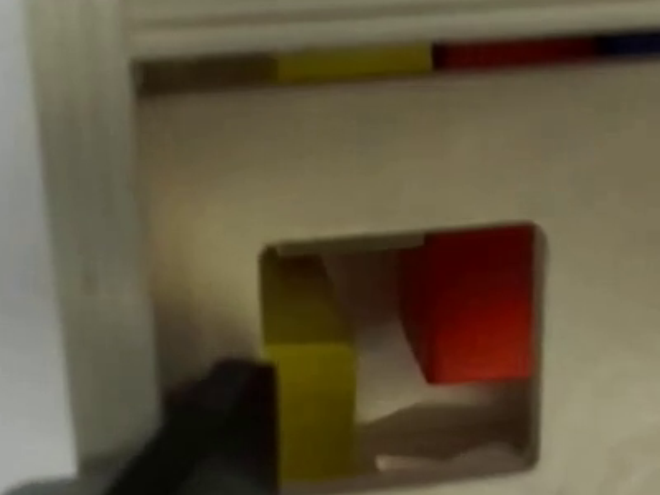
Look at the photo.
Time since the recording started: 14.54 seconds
Q: Camera distance of the yellow block seen at column 315, row 386 in inches? Roughly is fine. Number only.
A: 6
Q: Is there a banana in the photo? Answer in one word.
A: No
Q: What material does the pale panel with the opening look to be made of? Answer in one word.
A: Wood
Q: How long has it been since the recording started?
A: It has been 14.54 seconds since the recording started.
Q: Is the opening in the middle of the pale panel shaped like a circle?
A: No, it's roughly square.
Q: Relative to the camera, is the spot at pixel column 15, row 365 nearer than the point seen at column 76, row 216? (yes/no)
A: no
Q: What's the distance to the spot at pixel column 377, row 431 from the camera position in inches? Roughly is fine. Number only.
A: 7
Q: Nearer to camera: the red block seen at column 480, row 304, or the spot at pixel column 89, row 226?
A: spot at pixel column 89, row 226
